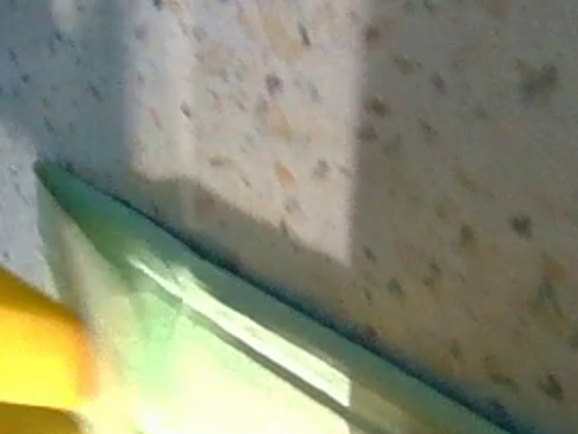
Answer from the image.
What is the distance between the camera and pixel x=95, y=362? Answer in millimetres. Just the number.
142

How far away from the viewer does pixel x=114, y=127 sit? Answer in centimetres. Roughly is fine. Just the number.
12

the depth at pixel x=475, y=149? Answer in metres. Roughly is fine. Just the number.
0.08

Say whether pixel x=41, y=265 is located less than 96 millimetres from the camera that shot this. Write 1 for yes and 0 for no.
0

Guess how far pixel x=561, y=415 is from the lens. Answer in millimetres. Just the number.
81

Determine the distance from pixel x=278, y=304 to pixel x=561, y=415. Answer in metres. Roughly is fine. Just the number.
0.04

